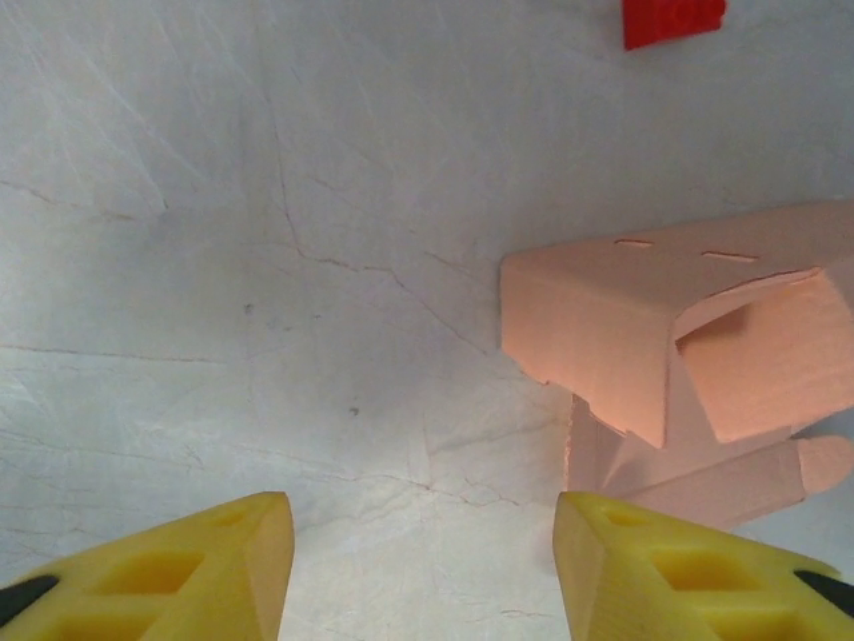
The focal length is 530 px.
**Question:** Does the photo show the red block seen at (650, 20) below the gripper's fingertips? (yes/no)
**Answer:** no

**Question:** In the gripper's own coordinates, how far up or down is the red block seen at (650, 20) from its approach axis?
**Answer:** 3.5 in up

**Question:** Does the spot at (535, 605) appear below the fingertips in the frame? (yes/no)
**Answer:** yes

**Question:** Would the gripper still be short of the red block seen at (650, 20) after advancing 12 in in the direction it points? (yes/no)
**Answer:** no

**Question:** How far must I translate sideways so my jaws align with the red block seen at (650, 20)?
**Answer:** 3.5 in to the right

